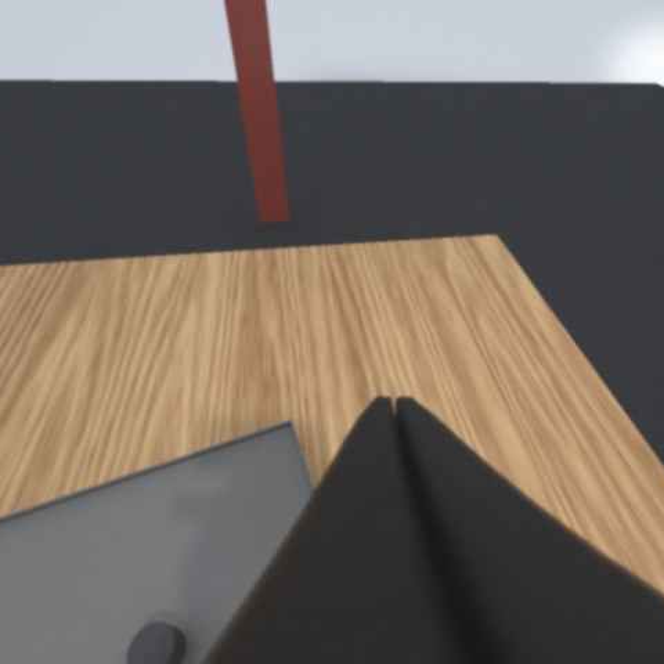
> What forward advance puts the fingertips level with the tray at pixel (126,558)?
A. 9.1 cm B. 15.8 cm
B.
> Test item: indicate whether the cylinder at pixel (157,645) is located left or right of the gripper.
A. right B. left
B.
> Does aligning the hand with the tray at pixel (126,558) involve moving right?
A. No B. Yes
A.
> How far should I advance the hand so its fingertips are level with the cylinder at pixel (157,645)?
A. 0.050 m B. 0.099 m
B.
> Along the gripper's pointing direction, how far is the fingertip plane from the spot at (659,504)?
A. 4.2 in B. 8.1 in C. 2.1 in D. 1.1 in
B.
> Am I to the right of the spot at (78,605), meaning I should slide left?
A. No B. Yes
B.
